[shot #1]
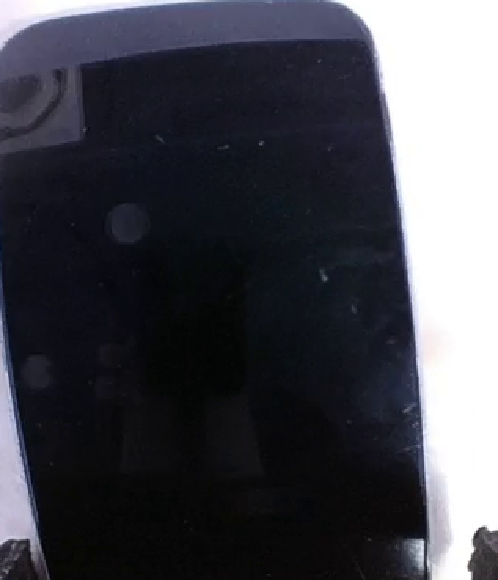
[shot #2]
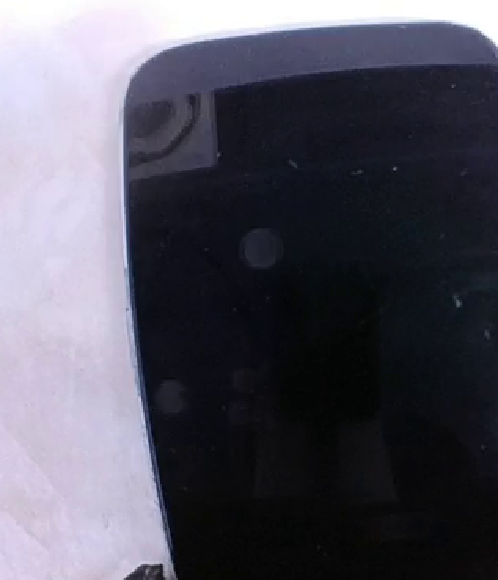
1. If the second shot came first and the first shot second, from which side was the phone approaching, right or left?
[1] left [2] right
[2]
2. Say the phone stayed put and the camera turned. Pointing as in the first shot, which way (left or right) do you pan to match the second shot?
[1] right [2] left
[2]
